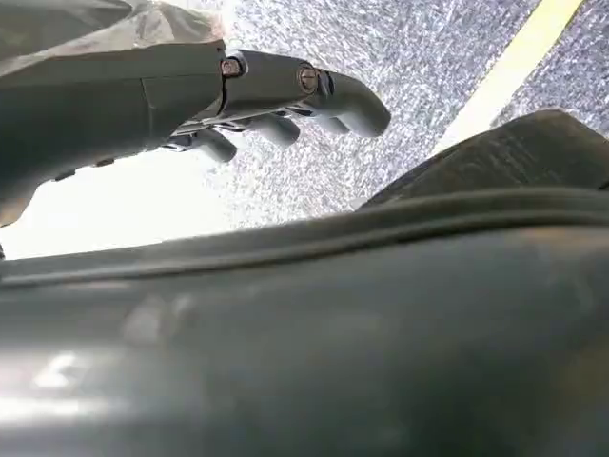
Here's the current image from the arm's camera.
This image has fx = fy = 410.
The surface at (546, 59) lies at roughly 43.2cm from the camera.
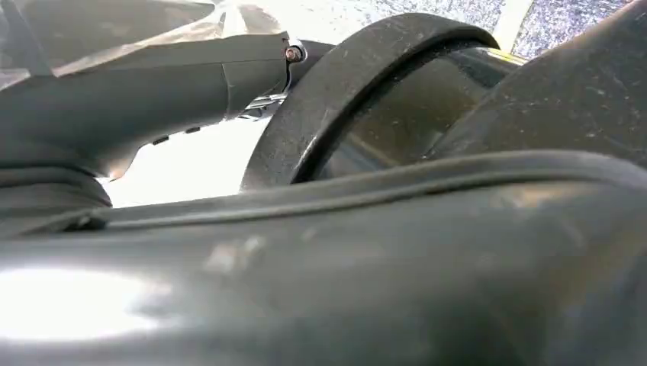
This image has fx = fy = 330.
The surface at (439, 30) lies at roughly 7.2cm from the camera.
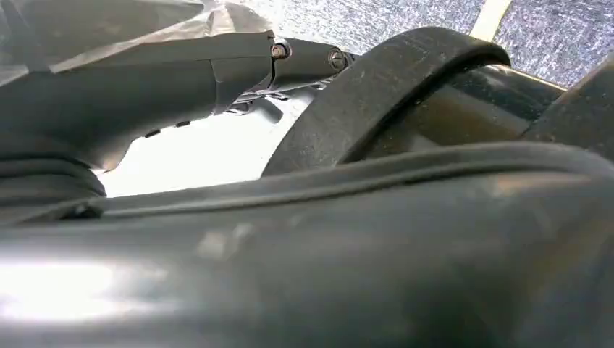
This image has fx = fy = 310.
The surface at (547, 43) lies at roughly 38.2cm from the camera.
